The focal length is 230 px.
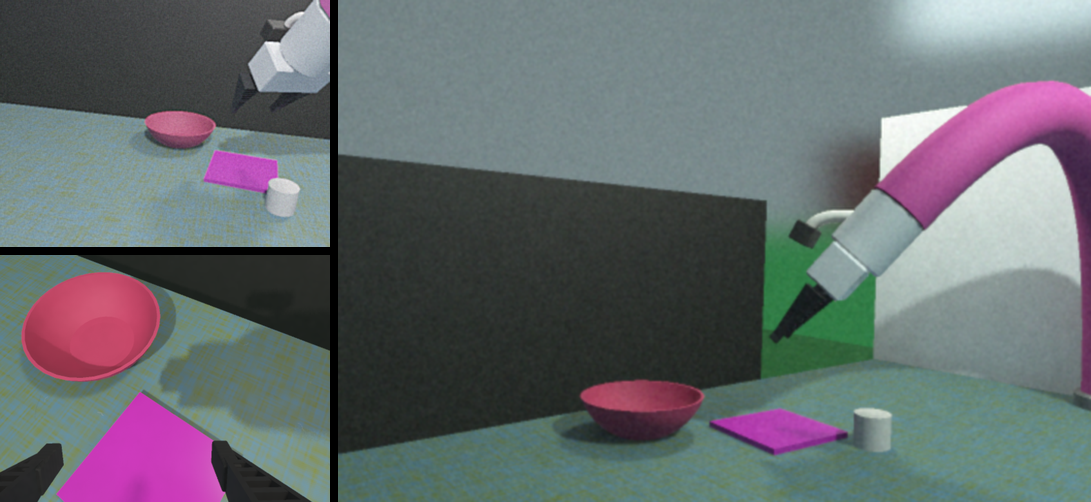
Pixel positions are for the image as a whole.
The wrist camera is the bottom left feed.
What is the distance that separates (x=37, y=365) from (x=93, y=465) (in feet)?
0.33

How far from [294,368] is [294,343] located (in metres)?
0.03

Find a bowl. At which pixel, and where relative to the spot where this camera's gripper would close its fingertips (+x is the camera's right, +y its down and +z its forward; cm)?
(91, 327), offset (-7.4, -9.3, 16.5)

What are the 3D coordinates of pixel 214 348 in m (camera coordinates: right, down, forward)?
(0.054, -0.033, 0.251)

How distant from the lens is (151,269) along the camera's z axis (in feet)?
2.35

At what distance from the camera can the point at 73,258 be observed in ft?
1.09

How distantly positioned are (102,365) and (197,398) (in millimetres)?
105

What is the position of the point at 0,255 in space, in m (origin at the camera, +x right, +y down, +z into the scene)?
(-0.245, -0.184, 0.343)

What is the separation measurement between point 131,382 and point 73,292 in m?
0.12

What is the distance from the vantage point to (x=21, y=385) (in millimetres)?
241

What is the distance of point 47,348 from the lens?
23.6 centimetres

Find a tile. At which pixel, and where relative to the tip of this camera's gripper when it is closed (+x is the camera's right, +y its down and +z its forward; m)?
(146,461), offset (-0.003, 0.037, 0.093)

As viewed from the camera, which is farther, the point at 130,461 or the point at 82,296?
the point at 82,296

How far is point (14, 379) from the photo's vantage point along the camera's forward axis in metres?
0.24

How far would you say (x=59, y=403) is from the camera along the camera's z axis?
230 mm

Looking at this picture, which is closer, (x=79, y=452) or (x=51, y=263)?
(x=79, y=452)

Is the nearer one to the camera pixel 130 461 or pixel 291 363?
pixel 130 461

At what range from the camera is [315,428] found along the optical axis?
20.7 centimetres

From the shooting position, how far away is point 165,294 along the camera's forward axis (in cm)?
29.1
